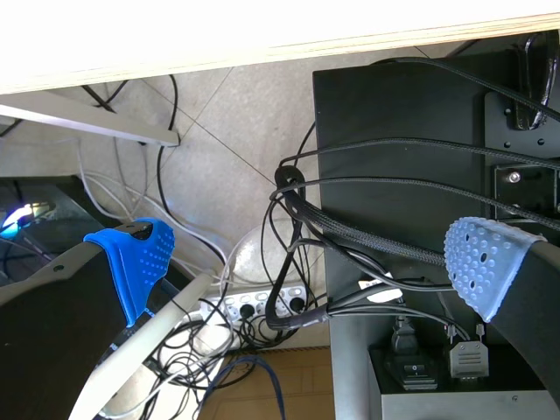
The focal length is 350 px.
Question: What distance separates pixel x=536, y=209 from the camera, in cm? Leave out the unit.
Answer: 32

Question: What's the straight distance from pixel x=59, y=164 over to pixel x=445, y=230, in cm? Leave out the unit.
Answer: 97

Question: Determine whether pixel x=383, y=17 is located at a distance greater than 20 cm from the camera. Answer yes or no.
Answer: no

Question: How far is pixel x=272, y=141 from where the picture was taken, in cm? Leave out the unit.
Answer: 86

